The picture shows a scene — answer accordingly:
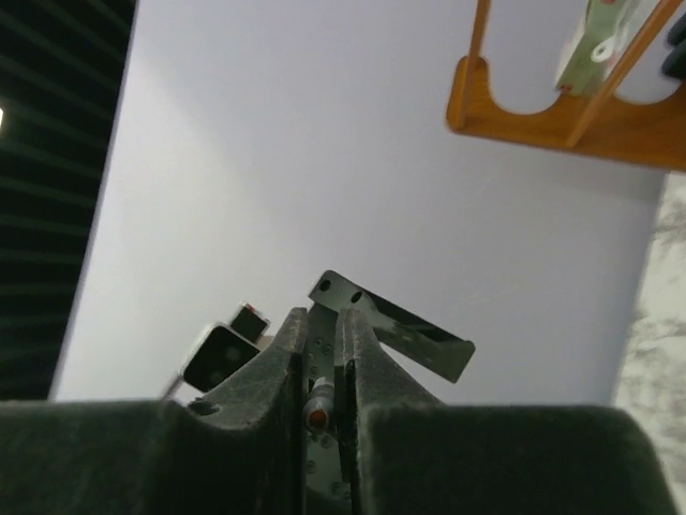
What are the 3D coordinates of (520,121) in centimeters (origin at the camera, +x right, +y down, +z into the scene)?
(21.8, -16.7, 56.6)

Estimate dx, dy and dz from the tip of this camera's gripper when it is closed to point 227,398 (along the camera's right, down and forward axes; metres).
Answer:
(-0.015, 0.004, -0.071)

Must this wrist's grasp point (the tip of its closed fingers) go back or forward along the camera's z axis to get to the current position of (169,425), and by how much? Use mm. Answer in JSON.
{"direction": "back", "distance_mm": 116}

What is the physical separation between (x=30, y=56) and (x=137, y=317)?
2374 mm

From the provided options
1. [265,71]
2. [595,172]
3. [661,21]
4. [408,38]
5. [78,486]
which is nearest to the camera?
[78,486]

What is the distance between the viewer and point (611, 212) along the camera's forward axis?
0.677 meters

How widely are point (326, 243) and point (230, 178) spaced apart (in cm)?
20.3

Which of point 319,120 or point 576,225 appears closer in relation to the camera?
point 576,225

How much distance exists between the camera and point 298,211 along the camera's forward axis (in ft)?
2.543

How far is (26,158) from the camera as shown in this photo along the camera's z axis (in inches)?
98.41

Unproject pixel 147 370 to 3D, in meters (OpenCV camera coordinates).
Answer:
(-0.346, 0.200, 0.824)

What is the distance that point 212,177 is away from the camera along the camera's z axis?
2.653 feet

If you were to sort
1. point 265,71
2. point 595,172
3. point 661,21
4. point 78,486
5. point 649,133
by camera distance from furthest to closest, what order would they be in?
point 265,71, point 595,172, point 649,133, point 661,21, point 78,486

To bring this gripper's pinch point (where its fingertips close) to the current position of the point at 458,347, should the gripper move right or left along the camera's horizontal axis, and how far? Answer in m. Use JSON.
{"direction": "right", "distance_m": 0.057}

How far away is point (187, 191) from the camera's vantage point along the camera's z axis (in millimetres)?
818

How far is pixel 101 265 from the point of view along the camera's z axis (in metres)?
0.849

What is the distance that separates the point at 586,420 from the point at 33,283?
10.445ft

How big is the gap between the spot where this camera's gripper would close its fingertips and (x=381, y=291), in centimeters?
59.7

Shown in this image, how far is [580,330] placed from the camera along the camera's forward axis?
68.0 cm

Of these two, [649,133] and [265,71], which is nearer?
[649,133]

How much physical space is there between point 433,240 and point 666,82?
35.9 cm

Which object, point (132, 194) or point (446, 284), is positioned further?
point (132, 194)

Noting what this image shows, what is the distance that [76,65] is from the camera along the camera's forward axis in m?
2.723

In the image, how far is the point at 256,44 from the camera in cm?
80.0

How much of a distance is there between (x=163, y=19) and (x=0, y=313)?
2.352m

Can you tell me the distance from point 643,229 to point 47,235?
2.971m

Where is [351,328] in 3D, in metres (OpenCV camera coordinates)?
(0.002, 0.018, 0.121)
